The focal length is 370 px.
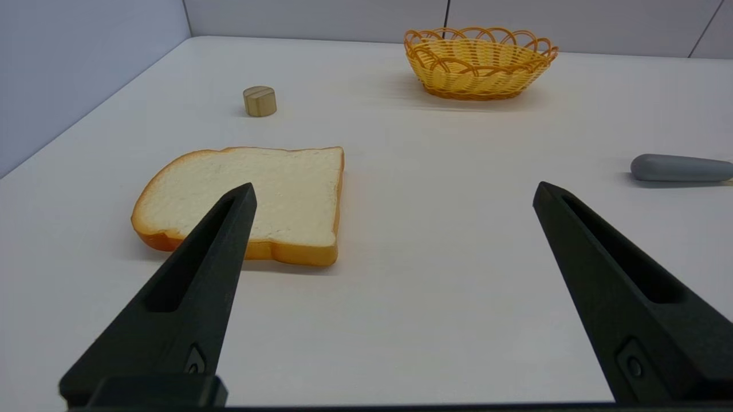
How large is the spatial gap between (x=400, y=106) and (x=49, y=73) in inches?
13.07

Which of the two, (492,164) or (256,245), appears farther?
(492,164)

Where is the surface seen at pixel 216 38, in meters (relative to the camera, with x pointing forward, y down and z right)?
(0.577, -0.272, -0.245)

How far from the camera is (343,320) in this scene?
20.4 cm

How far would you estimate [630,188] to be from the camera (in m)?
0.309

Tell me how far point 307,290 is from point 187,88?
1.090 feet

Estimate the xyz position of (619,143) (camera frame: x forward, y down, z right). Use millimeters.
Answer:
(369, -68, 250)

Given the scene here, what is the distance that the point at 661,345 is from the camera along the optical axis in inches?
2.67

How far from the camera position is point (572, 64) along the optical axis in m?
0.545

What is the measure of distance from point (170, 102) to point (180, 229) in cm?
24.2

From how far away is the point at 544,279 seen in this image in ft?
0.760

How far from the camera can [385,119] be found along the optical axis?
0.387 m

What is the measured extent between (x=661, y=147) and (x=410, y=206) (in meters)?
0.281

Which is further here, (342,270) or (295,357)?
(342,270)

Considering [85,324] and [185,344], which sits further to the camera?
[85,324]

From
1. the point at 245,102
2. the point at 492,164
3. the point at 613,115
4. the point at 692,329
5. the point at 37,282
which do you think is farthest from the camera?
the point at 613,115

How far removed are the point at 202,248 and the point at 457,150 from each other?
290 millimetres

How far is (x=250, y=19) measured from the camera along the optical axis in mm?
567

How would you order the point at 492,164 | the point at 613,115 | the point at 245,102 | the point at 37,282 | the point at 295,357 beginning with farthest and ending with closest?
1. the point at 613,115
2. the point at 245,102
3. the point at 492,164
4. the point at 37,282
5. the point at 295,357

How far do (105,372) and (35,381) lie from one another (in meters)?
0.170

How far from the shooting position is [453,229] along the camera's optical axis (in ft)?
0.866

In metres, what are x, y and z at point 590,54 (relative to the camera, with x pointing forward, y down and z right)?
(0.588, -0.252, 0.351)

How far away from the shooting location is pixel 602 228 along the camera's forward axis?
3.69 inches
